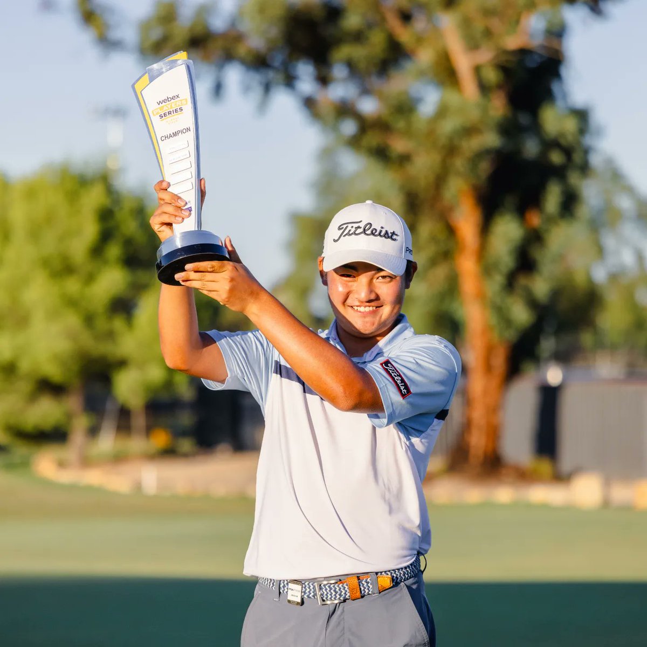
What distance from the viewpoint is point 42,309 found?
2911cm

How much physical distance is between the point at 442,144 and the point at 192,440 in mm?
17604

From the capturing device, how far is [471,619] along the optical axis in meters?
8.98

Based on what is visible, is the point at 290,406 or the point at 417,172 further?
the point at 417,172

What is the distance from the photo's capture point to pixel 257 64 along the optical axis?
24.0 metres

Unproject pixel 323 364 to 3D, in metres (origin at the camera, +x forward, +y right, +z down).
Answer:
(2.94, 0.00, 0.10)

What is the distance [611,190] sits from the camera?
2010 inches

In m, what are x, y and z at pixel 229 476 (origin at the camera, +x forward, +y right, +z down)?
(27.03, -2.20, 3.57)

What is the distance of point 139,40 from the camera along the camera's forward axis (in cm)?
2406

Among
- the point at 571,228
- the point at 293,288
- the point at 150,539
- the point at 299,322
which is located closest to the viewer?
the point at 299,322

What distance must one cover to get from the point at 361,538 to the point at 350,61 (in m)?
21.4

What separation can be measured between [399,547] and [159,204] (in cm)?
117

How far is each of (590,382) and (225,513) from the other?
36.1ft

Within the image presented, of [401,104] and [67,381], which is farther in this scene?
[67,381]

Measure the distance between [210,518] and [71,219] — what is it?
45.4ft

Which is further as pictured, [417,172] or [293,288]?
[293,288]

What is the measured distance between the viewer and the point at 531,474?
2384 centimetres

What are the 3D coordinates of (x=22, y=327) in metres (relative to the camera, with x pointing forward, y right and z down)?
(30.50, -7.93, 0.11)

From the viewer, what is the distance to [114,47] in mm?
24328

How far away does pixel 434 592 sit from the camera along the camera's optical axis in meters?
10.3

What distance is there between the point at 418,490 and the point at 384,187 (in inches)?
837

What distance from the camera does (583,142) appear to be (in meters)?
23.6

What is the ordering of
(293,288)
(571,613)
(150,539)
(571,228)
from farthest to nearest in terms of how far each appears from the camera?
(293,288) → (571,228) → (150,539) → (571,613)
